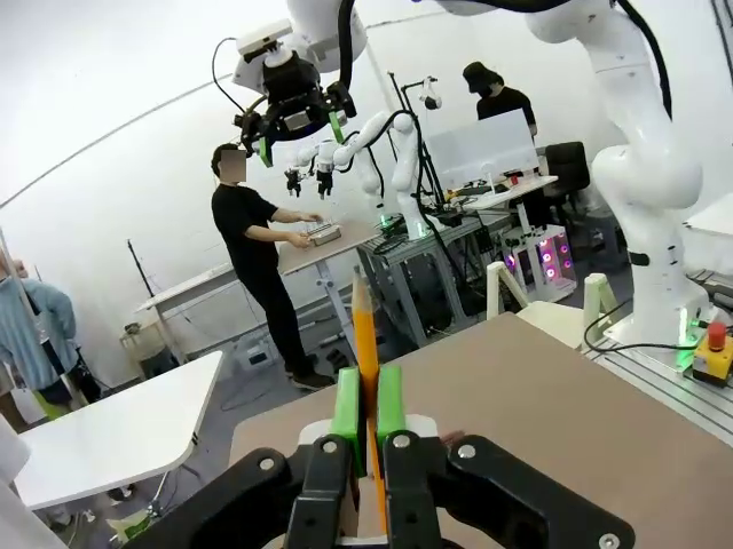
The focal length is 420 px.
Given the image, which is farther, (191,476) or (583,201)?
(583,201)

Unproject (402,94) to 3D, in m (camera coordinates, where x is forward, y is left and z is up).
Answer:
(2.619, -0.226, 1.284)

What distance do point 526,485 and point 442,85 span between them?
4.65 meters

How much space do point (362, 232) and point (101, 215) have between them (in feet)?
9.61

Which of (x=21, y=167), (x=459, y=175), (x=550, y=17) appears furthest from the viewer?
(x=21, y=167)

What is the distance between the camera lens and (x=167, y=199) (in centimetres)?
371.5

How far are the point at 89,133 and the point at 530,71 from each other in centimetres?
448.7

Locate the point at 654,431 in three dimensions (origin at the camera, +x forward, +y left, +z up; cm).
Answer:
(38.7, -33.7, -17.5)

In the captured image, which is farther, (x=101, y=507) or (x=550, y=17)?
(x=101, y=507)

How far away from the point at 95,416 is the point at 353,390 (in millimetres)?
1287

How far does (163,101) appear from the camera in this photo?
3488mm

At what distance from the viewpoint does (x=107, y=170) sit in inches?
137.42

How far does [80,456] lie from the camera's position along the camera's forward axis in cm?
81.2

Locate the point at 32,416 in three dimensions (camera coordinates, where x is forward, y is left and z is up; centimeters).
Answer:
(333.4, 372.3, -147.8)

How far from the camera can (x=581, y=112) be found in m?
3.17

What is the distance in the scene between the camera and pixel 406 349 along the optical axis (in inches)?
101.26

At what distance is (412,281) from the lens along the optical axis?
2.92 metres

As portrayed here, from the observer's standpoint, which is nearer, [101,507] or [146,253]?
[101,507]

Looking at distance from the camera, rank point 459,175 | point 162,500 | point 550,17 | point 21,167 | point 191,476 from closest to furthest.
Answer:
1. point 550,17
2. point 162,500
3. point 191,476
4. point 459,175
5. point 21,167

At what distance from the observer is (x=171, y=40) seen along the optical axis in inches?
132.08

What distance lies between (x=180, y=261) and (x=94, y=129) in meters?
1.69

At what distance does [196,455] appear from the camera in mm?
2412

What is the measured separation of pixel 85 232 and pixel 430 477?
14.969 feet
